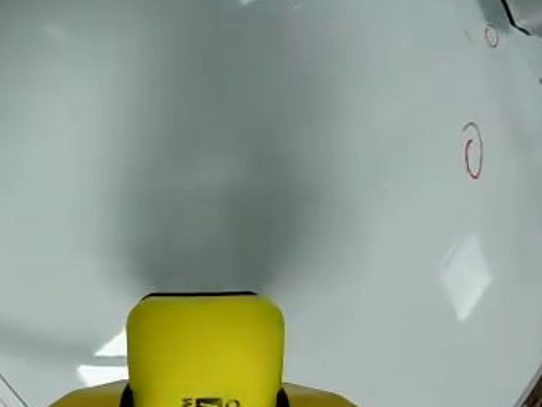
1. Estimate the camera's range to the spot at (155, 26). Roughly is fine.
17 cm
2. Depth reading at the spot at (396, 127)? Roughly is fine.
21 cm
3. i need the depth for the spot at (417, 349)
Roughly is fine.
21 cm
4. Report the depth value at the spot at (367, 261). Roughly is fine.
20 cm
